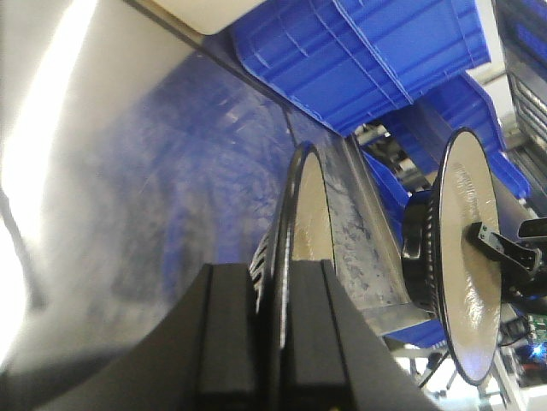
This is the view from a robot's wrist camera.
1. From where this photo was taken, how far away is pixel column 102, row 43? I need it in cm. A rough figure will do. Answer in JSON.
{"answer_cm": 41}
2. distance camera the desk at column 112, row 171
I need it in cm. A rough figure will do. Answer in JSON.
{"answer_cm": 34}
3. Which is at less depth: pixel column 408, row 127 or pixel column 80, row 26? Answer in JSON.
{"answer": "pixel column 80, row 26"}
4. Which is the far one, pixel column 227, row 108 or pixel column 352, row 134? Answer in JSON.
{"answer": "pixel column 352, row 134"}
